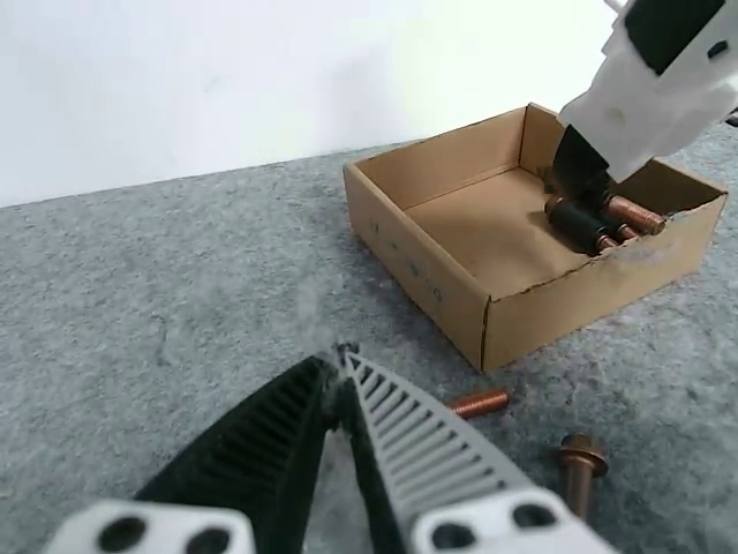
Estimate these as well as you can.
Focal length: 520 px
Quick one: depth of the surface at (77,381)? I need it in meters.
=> roughly 0.279 meters
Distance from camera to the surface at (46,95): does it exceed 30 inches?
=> no
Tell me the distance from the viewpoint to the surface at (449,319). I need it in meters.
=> roughly 0.260 meters
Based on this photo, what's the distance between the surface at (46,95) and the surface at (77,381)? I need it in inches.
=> roughly 9.6 inches
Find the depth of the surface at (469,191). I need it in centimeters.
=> roughly 37.8 centimeters
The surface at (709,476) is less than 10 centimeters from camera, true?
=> no
